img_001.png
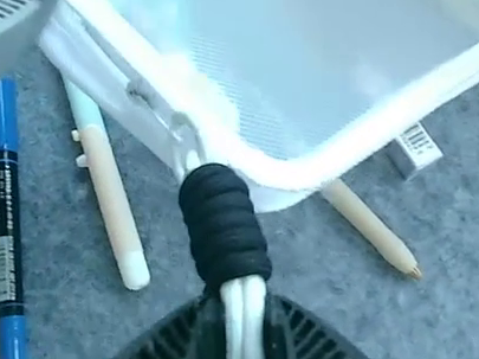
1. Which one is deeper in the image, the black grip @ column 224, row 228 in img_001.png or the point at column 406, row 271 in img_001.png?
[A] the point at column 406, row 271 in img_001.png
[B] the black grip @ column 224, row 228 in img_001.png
[A]
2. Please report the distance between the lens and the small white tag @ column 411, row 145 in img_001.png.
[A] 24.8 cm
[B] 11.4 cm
[A]
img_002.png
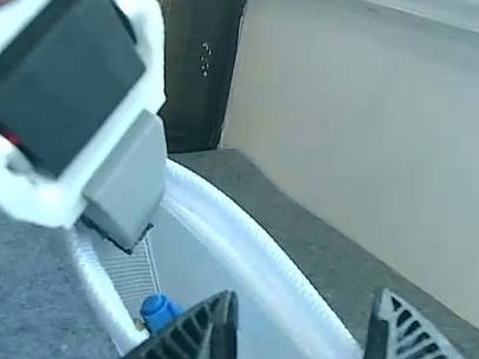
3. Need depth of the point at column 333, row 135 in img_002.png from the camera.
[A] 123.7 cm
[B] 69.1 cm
[B]
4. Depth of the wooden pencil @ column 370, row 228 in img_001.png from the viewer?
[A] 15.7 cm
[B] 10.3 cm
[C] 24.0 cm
[C]
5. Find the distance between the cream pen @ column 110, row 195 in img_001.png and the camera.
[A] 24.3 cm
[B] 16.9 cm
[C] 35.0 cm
[A]
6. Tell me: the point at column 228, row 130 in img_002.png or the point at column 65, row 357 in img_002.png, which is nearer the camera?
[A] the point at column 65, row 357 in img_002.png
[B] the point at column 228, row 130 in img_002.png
[A]
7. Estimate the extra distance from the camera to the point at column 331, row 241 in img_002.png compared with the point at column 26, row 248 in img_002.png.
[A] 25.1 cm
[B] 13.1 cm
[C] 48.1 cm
[B]
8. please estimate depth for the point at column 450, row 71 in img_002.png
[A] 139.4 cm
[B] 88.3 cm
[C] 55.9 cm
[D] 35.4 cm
[C]
